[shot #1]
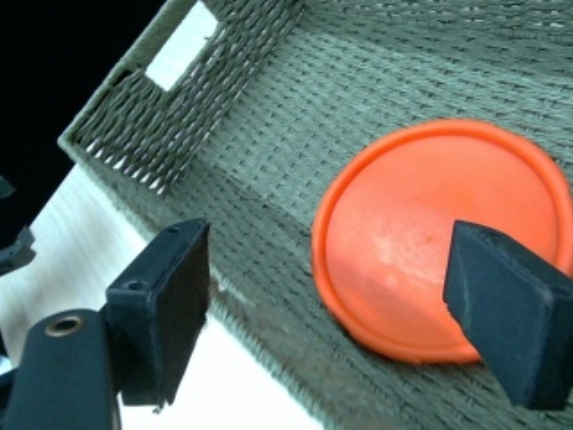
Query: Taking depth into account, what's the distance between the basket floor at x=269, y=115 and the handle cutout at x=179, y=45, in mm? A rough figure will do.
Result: 248 millimeters or so.
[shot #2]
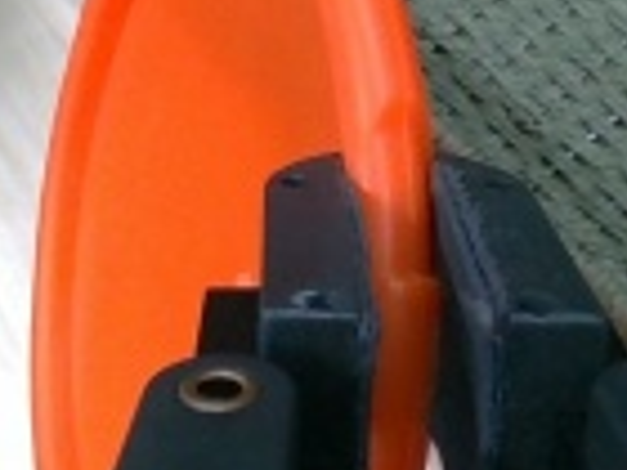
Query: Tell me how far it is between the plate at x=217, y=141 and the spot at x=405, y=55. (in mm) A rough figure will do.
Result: Around 104 millimeters, point to point.
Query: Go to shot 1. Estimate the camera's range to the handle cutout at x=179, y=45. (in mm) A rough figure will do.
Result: Close to 529 millimeters.
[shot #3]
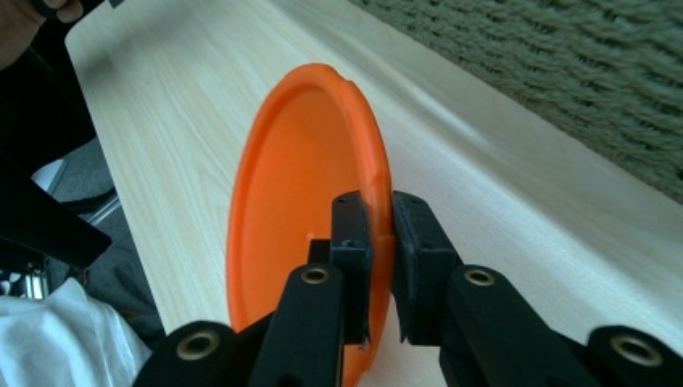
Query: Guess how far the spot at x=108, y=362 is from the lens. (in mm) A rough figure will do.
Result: I'd say 278 millimeters.
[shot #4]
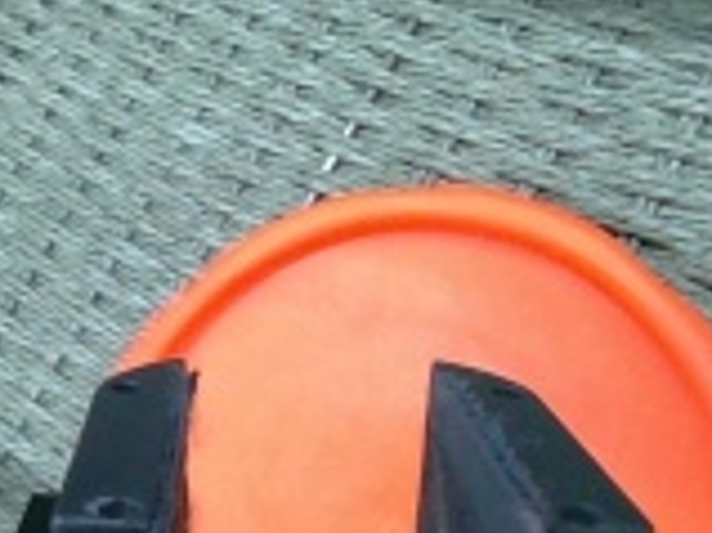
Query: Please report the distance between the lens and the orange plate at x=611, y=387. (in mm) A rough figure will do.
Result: Close to 198 millimeters.
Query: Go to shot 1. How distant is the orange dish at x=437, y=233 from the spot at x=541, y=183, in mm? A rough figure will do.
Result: Around 59 millimeters.
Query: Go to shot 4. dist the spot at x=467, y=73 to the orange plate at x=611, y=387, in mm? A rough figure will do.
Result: 97 millimeters
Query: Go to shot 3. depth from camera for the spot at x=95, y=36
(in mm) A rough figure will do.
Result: About 424 millimeters.
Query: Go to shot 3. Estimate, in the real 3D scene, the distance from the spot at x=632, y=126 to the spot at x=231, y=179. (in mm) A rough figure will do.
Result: The distance is about 227 millimeters.
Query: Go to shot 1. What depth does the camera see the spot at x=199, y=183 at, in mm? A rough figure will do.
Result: The spot at x=199, y=183 sits about 379 millimeters away.
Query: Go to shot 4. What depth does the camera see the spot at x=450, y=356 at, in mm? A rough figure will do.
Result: Roughly 211 millimeters.
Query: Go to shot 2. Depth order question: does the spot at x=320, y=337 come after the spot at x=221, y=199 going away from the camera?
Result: no
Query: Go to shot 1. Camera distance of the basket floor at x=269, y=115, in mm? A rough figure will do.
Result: I'd estimate 367 millimeters.
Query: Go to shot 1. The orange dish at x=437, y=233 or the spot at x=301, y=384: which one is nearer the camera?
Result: The spot at x=301, y=384, by the look of it.
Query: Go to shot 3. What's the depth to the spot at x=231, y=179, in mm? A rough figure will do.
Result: The depth is 250 millimeters.
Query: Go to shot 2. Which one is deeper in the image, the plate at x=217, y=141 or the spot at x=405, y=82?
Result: Probably the plate at x=217, y=141.
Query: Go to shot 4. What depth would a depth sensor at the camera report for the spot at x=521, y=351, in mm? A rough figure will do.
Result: 206 millimeters.
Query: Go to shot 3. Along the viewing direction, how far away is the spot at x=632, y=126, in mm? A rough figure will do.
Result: 145 millimeters.
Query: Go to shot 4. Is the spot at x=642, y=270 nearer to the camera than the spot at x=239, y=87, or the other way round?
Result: The spot at x=642, y=270, by the look of it.
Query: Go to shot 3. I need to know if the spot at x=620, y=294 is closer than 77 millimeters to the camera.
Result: no
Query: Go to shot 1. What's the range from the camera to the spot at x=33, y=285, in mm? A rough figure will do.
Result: The spot at x=33, y=285 sits about 481 millimeters away.
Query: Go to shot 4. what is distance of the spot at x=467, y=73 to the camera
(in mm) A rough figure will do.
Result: Its depth is about 259 millimeters.
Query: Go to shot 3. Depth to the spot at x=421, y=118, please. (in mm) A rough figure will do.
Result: Roughly 217 millimeters from the viewpoint.
